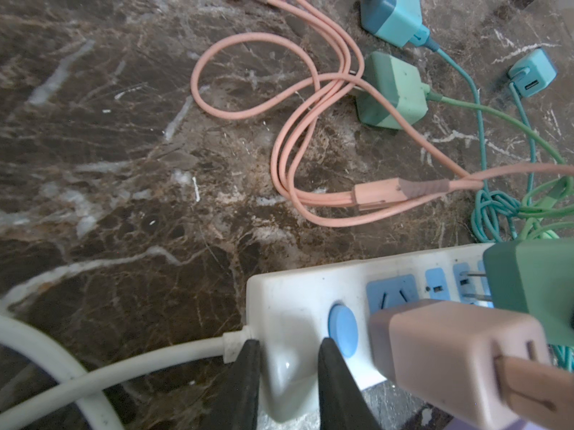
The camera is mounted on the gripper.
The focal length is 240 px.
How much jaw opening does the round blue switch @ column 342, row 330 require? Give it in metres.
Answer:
0.013 metres
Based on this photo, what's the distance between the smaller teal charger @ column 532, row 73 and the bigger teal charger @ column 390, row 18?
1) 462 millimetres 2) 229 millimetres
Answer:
2)
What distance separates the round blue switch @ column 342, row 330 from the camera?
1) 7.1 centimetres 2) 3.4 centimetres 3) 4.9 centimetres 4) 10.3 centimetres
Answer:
4)
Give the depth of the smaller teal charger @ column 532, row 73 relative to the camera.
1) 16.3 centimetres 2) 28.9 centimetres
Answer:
2)
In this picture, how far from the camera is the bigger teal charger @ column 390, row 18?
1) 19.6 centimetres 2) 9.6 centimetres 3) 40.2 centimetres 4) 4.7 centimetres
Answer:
1)
